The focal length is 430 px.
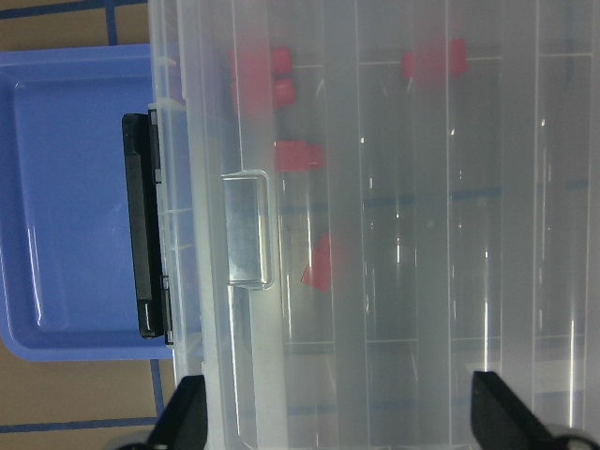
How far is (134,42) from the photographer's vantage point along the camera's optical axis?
457mm

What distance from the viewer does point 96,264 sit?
485 millimetres

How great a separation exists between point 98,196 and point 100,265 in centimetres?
7.7

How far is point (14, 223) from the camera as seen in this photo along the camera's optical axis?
18.57 inches

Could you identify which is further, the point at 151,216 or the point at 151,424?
the point at 151,424

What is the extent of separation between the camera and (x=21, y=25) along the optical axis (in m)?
0.459

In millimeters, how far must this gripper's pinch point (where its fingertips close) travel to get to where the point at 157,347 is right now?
362

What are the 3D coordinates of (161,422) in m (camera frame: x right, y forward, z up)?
(-0.038, 0.116, -0.052)

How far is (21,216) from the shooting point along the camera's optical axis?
0.477 m

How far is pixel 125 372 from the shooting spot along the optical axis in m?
0.501

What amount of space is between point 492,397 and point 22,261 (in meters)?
0.508

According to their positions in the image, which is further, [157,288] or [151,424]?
[151,424]

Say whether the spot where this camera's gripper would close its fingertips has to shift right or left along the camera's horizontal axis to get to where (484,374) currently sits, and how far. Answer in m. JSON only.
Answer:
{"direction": "right", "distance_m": 0.046}

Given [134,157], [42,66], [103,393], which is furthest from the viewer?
[103,393]

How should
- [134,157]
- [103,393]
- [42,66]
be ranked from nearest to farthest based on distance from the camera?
[134,157] → [42,66] → [103,393]

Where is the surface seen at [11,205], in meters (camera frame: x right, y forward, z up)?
(-0.314, 0.468, 0.023)

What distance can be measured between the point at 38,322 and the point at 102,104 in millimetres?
256

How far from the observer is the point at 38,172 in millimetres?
476

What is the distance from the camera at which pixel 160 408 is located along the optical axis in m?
0.506

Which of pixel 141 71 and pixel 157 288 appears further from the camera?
pixel 141 71

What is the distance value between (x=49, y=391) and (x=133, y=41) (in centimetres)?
40.9

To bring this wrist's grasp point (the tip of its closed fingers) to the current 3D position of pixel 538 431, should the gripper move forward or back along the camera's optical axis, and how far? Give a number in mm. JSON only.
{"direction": "back", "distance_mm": 50}

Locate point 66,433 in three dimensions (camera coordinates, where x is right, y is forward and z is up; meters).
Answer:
(-0.281, 0.514, -0.246)

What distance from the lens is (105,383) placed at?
0.504 meters

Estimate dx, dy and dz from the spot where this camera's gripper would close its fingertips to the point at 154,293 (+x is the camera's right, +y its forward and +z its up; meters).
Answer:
(-0.127, 0.175, 0.006)

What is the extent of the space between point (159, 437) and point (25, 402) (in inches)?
20.36

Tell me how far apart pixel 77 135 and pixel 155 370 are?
10.87 inches
